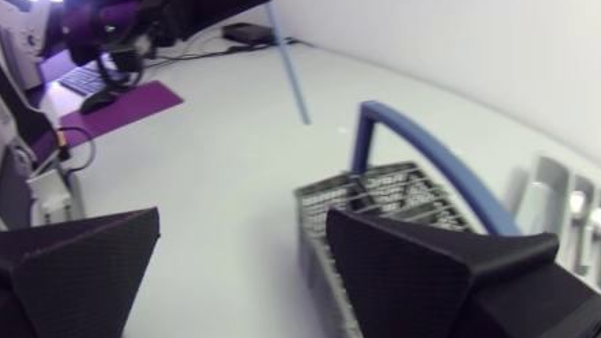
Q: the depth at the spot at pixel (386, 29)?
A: roughly 837 mm
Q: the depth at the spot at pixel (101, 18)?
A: roughly 196 mm
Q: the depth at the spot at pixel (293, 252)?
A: roughly 392 mm
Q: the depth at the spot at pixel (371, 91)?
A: roughly 769 mm
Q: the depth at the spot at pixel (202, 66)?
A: roughly 985 mm
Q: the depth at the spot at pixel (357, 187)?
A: roughly 311 mm
